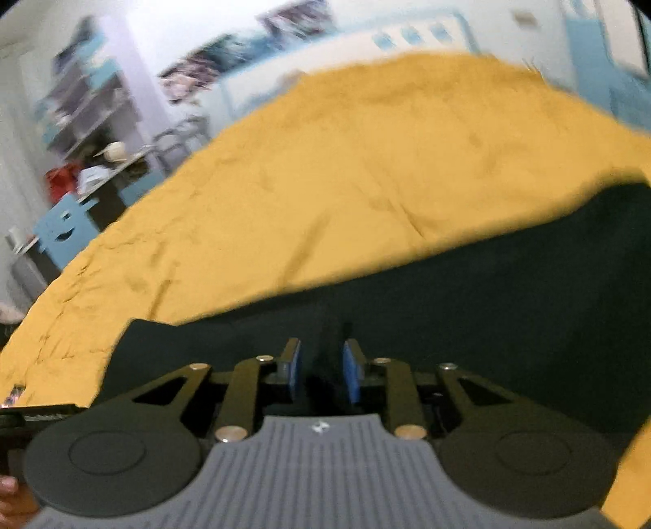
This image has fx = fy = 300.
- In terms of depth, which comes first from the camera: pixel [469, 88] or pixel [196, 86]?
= pixel [469, 88]
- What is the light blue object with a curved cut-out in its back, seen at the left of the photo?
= It is a chair.
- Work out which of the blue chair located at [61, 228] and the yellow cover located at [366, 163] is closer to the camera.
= yellow cover
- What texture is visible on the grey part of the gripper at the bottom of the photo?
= The grey part has a texture of parallel ridges.
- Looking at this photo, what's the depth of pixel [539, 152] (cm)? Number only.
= 32.6
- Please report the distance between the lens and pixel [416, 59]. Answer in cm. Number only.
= 104.9
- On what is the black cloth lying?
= The black cloth is lying on a large yellow cover.
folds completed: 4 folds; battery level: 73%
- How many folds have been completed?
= 4 folds have been completed.
